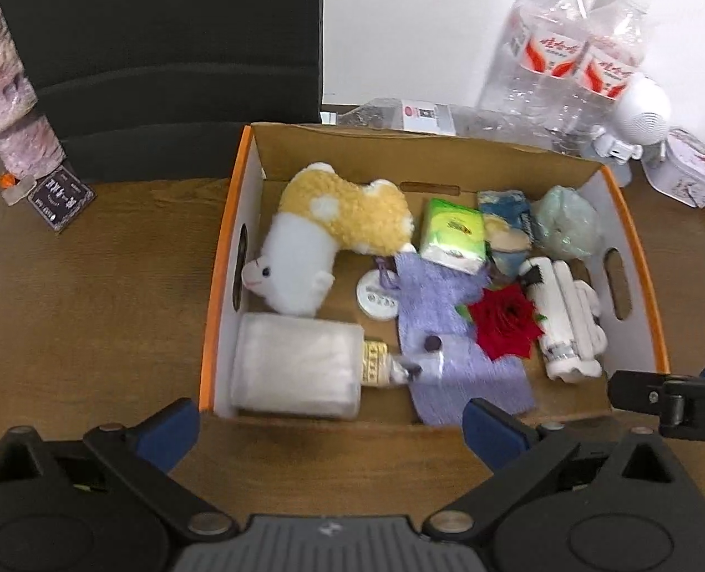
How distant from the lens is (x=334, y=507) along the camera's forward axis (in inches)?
10.14

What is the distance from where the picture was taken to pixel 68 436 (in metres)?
0.26

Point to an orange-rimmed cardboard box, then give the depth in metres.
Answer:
(223,238), 0.258 metres

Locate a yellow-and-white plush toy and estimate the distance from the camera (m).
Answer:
(328,238), 0.295 m

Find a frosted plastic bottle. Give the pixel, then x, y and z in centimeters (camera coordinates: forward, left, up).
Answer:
(295, 365), at (26.3, 3.7, -5.1)

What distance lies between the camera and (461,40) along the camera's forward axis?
35.5 cm

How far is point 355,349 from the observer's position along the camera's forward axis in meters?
0.27

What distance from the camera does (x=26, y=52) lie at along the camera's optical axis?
211mm

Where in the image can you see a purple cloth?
(451, 344)

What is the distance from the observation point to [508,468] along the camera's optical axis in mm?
76

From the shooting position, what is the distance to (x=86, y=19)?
0.673ft

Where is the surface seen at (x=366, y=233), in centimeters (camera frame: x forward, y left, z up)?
(30.2, -1.0, 3.8)

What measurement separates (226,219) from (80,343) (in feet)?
0.56

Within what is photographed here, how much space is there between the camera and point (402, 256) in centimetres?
31.4

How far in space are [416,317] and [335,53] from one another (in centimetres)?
27.6

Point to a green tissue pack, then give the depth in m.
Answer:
(454, 233), 0.318 m

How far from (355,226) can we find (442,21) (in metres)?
0.23

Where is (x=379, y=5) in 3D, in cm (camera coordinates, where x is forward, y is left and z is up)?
(32.3, -2.7, 26.1)

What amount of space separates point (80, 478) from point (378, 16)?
408mm

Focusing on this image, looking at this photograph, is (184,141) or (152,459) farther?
(184,141)

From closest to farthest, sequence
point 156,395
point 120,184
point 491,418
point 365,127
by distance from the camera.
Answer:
point 491,418
point 156,395
point 365,127
point 120,184

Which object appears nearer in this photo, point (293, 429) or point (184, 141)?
point (293, 429)

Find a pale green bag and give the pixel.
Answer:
(564, 224)
